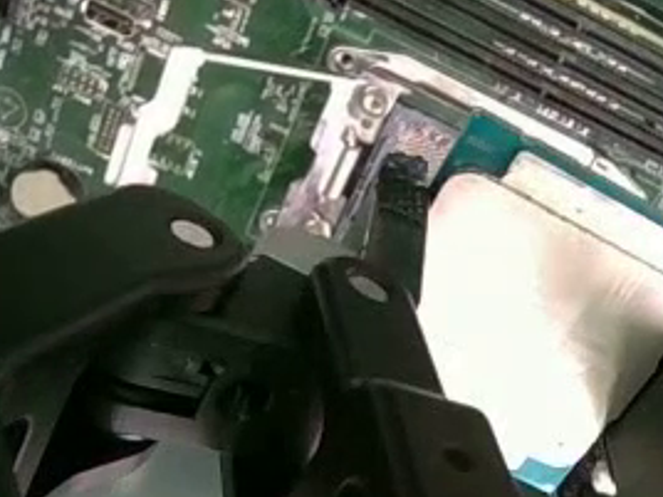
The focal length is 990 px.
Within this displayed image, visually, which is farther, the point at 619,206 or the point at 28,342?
the point at 619,206

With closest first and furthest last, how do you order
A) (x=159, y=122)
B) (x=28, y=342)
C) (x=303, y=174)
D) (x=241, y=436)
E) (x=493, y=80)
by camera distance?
(x=28, y=342) → (x=241, y=436) → (x=159, y=122) → (x=493, y=80) → (x=303, y=174)

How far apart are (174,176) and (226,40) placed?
0.05 meters

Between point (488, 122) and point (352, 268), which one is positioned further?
point (488, 122)

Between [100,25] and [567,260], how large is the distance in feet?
0.60

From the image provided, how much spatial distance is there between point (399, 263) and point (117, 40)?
194 millimetres

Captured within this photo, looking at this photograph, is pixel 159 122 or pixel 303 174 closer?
pixel 159 122

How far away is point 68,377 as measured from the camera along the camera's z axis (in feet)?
0.30

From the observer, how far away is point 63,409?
0.332 ft

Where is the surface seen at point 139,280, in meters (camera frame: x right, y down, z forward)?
(-0.018, 0.003, 0.097)

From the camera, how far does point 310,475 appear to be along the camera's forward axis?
3.69 inches

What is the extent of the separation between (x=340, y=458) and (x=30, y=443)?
2.8cm

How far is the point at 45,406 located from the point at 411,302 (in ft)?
0.13

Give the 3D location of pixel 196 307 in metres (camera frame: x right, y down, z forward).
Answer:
(-0.014, 0.006, 0.104)

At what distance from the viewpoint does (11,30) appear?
30.1 centimetres

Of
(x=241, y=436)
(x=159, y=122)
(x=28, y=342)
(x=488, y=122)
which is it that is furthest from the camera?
(x=159, y=122)

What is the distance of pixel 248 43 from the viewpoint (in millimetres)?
291

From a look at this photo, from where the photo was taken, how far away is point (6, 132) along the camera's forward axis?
12.39 inches

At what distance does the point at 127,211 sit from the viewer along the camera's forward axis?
10.7cm

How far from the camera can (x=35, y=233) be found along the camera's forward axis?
9.8 centimetres

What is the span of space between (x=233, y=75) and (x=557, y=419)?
6.85 inches

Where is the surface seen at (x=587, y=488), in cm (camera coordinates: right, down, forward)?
(8.6, 8.1, 31.9)

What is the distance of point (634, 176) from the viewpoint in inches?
11.30
